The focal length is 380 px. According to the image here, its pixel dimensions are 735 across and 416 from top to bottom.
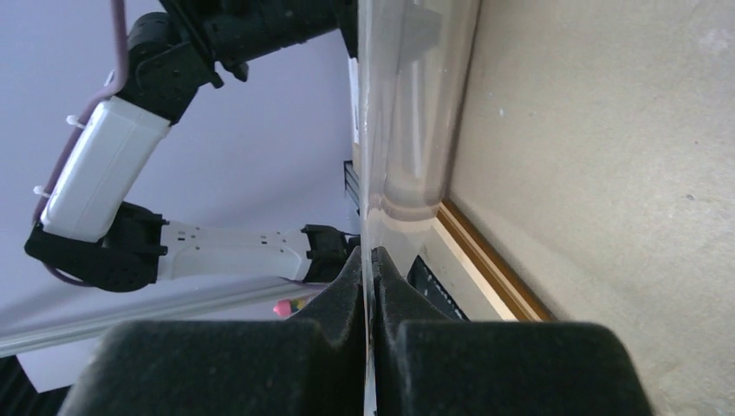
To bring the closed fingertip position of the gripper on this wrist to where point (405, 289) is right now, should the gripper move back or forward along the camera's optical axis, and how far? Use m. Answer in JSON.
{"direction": "back", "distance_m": 0.053}

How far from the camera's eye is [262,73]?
703 millimetres

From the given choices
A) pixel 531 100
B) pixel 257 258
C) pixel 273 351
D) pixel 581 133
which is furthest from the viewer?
pixel 257 258

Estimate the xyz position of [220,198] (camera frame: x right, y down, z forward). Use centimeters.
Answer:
(-32.6, -3.5, 79.4)

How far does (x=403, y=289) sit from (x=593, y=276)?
0.198 m

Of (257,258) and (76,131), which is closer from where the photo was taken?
(76,131)

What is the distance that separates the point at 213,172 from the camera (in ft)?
2.507

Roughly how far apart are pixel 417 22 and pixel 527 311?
0.251 meters

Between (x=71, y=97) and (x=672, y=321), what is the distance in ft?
2.744

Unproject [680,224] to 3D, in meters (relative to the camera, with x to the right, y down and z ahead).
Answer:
(0.152, 0.005, 0.185)

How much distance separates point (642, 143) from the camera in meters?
0.196

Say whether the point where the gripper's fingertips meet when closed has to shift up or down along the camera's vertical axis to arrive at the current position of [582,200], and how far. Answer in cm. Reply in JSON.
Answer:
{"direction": "up", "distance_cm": 2.4}

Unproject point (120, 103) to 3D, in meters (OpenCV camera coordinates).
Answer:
(-0.214, -0.094, 0.314)

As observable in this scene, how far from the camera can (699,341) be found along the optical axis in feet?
0.609

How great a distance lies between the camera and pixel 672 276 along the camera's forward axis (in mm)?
193

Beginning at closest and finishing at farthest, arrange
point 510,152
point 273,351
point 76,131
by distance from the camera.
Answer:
point 273,351, point 510,152, point 76,131

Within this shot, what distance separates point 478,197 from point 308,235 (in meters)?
0.293

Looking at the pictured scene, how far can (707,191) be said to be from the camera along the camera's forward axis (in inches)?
6.75

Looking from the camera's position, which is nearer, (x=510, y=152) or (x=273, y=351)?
(x=273, y=351)

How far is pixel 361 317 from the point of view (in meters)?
0.078

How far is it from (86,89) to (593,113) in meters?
0.756

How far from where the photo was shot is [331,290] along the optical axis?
0.096 metres

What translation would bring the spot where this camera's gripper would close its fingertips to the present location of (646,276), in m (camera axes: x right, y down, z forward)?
(0.153, 0.019, 0.057)

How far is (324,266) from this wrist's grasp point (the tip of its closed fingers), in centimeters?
42.2

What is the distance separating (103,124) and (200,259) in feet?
0.684

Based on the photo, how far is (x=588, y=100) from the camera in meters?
0.224
